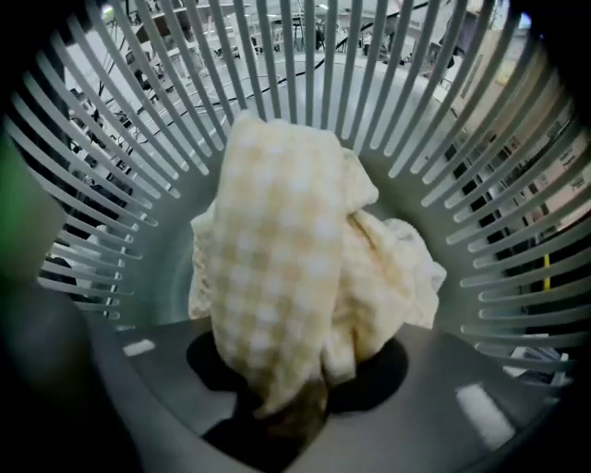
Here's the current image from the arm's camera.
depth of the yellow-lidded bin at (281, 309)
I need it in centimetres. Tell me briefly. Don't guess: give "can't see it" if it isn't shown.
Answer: can't see it
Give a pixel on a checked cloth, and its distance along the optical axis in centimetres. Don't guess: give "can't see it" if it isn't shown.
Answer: (278, 267), 4.5 cm
